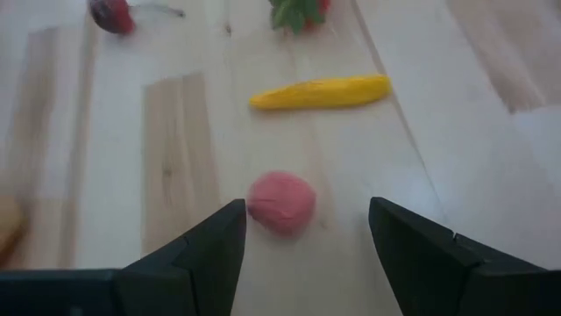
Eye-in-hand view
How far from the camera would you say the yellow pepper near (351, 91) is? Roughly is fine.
Approximately 13 centimeters.
